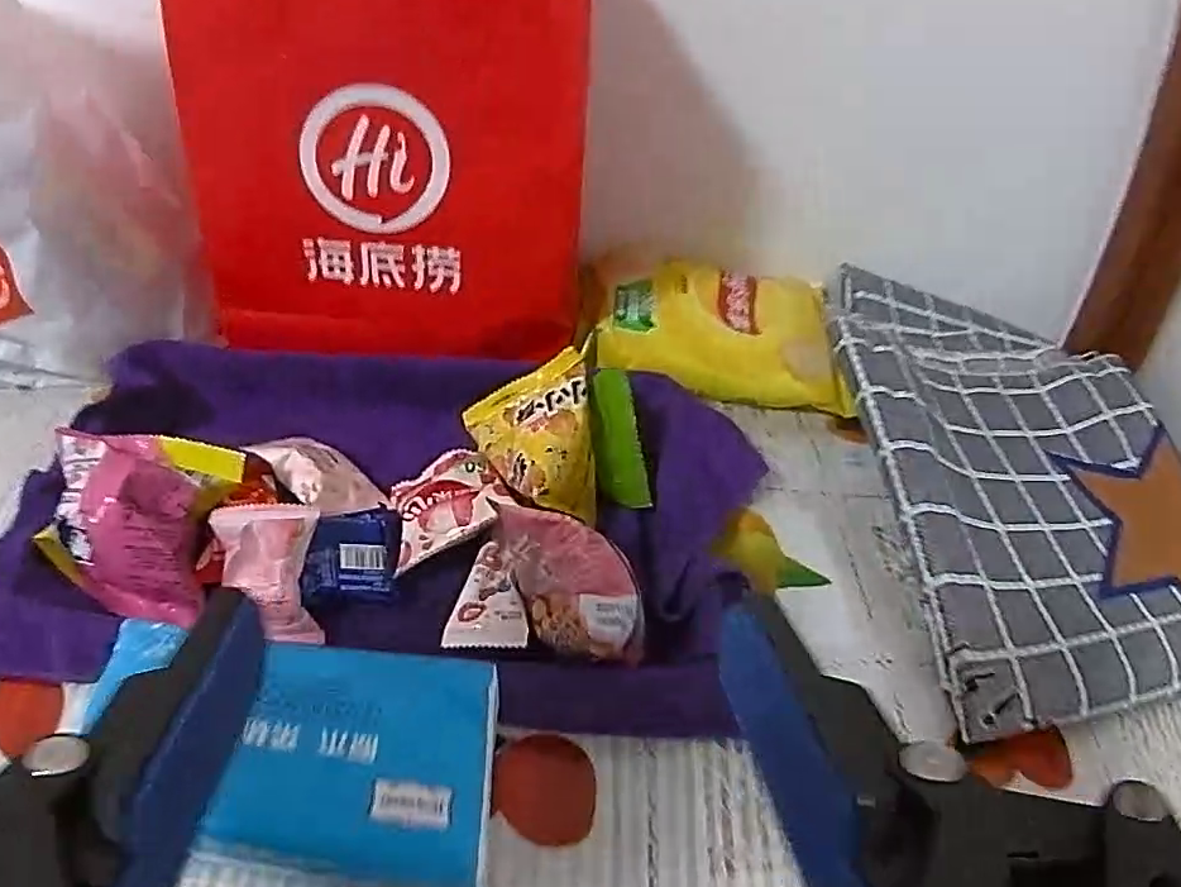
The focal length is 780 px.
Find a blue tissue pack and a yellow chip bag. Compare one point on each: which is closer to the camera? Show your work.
Blue tissue pack: pixel (363, 758), depth ≈ 24.3 cm
Yellow chip bag: pixel (531, 427), depth ≈ 37.1 cm
Depths: 24.3 < 37.1
Closer to the camera: blue tissue pack
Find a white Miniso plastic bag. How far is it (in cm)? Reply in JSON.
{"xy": [12, 222], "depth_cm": 38.7}
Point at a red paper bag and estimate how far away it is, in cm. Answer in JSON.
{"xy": [377, 96], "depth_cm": 37.7}
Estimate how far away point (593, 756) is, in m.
0.305
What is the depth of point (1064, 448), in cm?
42.8
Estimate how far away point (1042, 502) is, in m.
0.389
